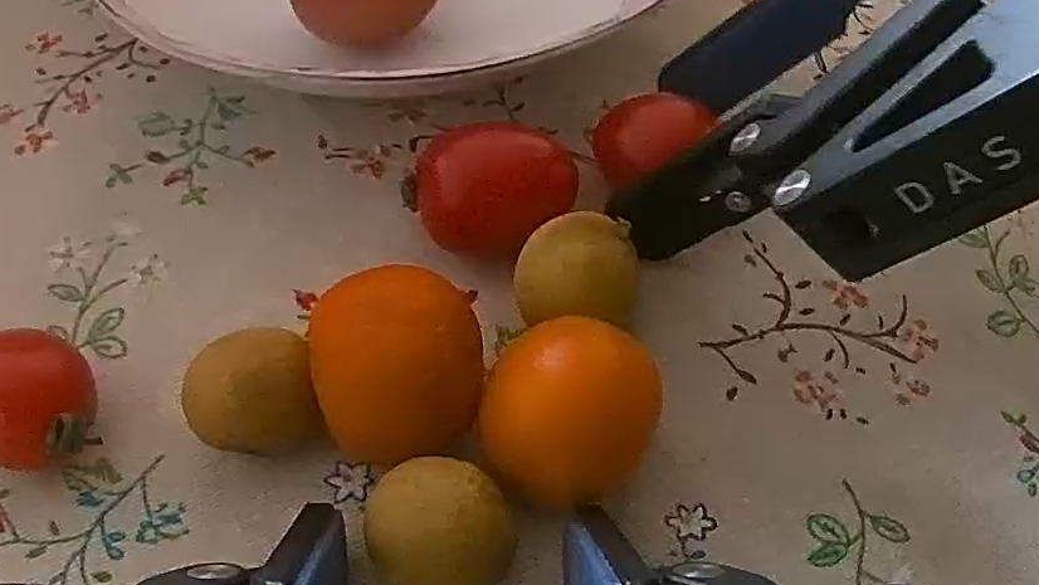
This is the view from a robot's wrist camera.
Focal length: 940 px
1. Which way does the orange located at [575, 398] slide in the picture if it's pulled away from the red tomato located at [23, 380], left or right?
right
2. In a swap of the red tomato located at [23, 380] and the orange located at [575, 398], is the red tomato located at [23, 380]'s trip across the image toward the right or left?
right
